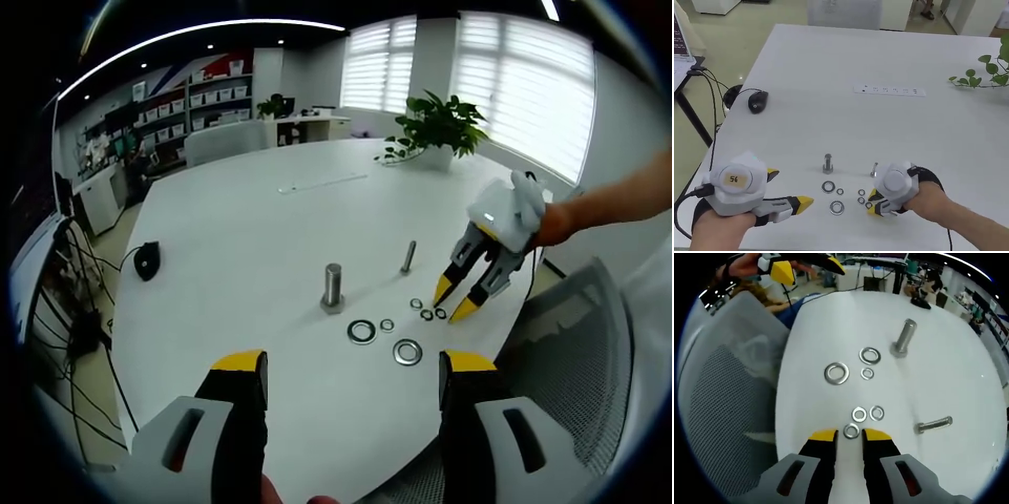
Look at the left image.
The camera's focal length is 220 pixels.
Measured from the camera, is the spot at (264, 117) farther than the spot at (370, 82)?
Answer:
no
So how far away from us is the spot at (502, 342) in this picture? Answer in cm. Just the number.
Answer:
24.9
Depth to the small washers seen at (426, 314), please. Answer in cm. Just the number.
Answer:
28.8
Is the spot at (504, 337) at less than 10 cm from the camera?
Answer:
no
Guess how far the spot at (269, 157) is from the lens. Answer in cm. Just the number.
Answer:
84.0
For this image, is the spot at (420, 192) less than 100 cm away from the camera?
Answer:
yes
